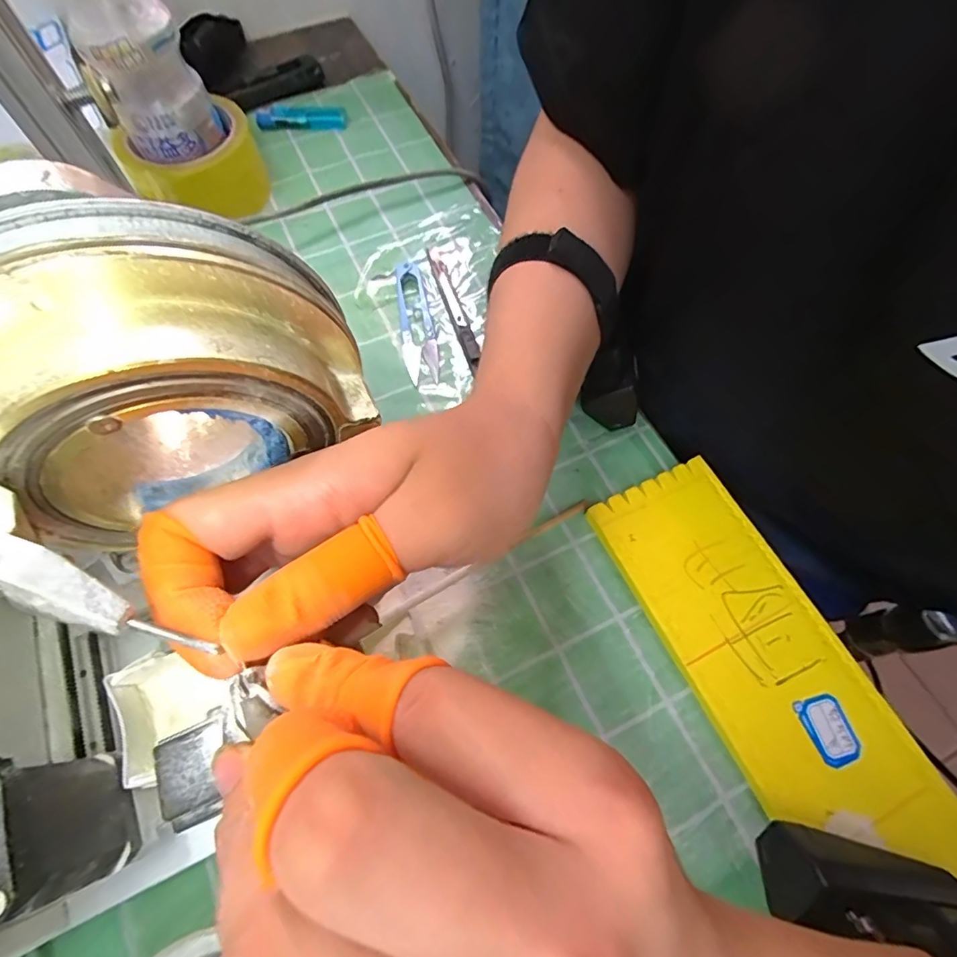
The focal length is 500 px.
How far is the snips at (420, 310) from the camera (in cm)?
36.0
